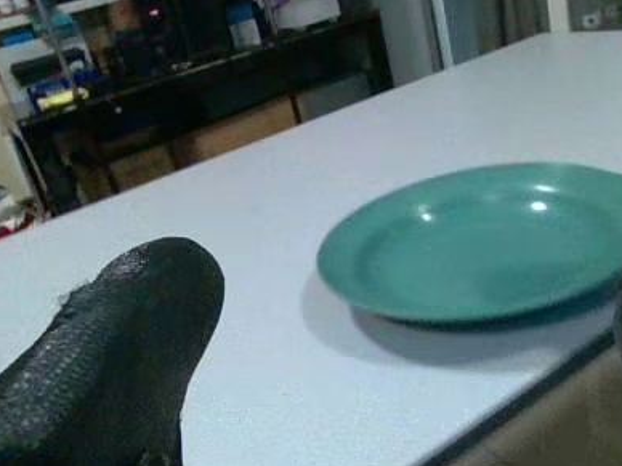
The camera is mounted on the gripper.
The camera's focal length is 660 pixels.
I'd like the distance from the camera to the teal plate seen at (492,237). (in m) Answer: 0.447
How far off is the spot at (555,249) from whoever took this picture? (in m) Answer: 0.409
depth of the spot at (302,383)
(in m) Answer: 0.375
Along the viewing direction, how far away is the spot at (358,125)? (in m) Answer: 0.857
For the spot at (319,364) and the spot at (69,361), how much farther from the camera is the first? (in m) Answer: 0.319
What is the distance between the camera and the spot at (533,260)? (in m) Answer: 0.408
What's the depth to the spot at (513,258)? (in m) Answer: 0.417
